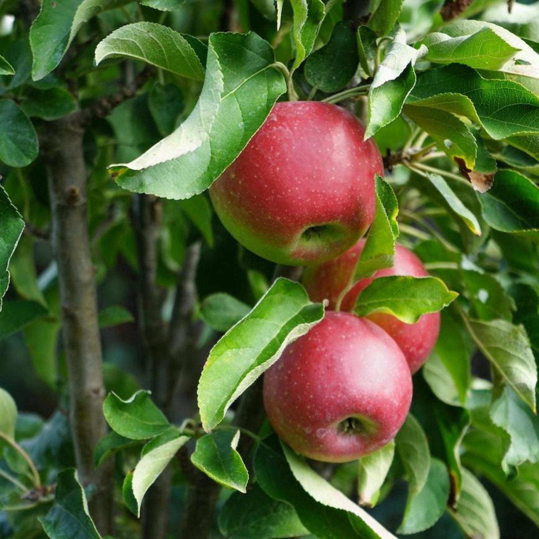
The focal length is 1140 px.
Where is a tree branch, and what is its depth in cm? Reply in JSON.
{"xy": [79, 308], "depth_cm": 66.3}
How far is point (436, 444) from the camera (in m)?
0.66
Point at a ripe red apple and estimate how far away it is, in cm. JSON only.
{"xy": [301, 185], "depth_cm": 51.7}
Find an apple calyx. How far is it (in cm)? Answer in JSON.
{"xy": [357, 426], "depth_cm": 55.4}
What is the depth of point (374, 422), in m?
0.54
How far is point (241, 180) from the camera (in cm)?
51.9
